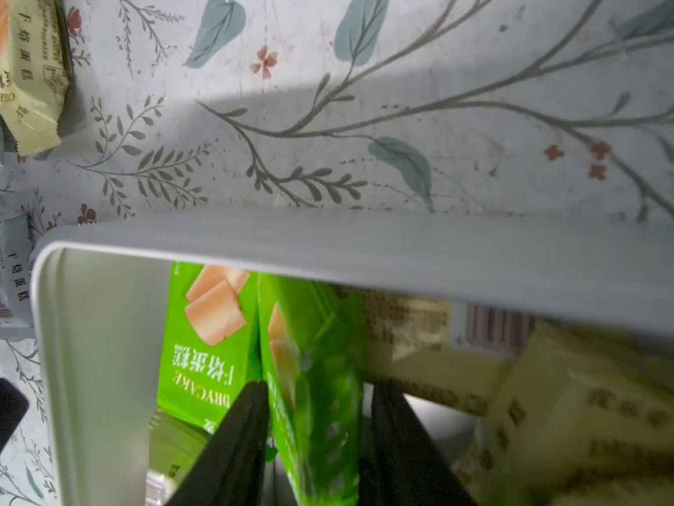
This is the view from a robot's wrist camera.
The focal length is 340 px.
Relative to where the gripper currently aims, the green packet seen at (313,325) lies 0.003 m left and 0.030 m up.
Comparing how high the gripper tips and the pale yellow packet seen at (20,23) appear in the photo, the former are lower.
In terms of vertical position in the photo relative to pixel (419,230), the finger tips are further down.
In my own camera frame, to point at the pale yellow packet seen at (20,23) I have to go up.
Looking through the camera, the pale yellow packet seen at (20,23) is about 0.153 m away.
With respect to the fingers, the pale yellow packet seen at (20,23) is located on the left.
